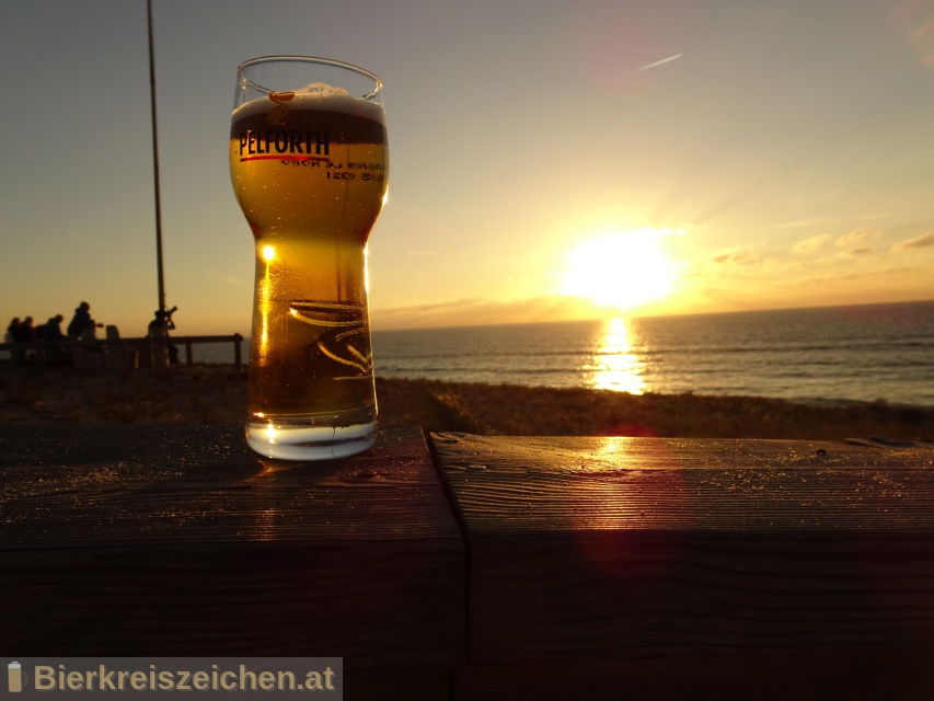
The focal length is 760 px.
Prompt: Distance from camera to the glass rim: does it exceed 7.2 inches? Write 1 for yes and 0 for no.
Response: 1

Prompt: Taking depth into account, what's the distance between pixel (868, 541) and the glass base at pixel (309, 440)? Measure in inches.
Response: around 8 inches

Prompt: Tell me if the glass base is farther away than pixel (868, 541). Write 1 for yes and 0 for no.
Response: 1

